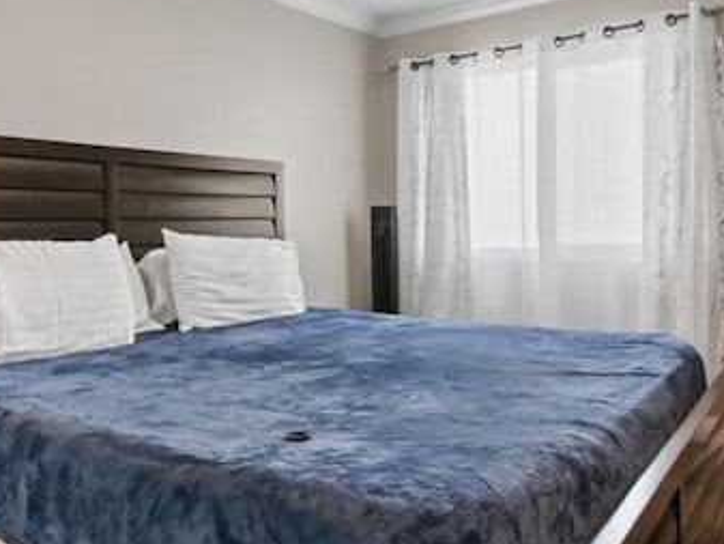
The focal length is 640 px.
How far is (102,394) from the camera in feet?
5.67

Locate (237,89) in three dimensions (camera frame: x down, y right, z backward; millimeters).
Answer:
(-1031, -689, -3587)

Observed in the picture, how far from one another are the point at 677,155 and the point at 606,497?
2.38 meters

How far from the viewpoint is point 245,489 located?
110cm

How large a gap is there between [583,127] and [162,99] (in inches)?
89.3

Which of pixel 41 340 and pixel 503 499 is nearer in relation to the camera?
pixel 503 499

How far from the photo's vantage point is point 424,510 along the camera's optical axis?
98 centimetres

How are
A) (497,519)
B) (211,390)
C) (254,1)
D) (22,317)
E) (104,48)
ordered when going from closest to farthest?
(497,519)
(211,390)
(22,317)
(104,48)
(254,1)

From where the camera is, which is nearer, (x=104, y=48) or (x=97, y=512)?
(x=97, y=512)

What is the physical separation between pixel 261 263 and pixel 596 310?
1.89 m

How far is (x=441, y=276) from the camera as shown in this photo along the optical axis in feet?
13.5

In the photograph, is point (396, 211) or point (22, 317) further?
point (396, 211)

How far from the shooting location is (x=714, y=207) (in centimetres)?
304

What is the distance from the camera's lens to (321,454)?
1.21 meters

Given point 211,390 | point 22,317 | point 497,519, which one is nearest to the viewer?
point 497,519

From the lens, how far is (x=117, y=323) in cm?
244

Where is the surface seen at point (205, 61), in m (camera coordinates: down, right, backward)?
(-1.13, -0.83, -3.41)

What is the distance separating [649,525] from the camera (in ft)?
4.26

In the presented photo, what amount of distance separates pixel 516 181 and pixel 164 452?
301 centimetres

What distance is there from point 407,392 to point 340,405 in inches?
7.6

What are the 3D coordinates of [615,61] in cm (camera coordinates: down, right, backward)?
(-117, 141, -337)

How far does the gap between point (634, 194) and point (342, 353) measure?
6.73ft

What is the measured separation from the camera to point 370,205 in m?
4.54
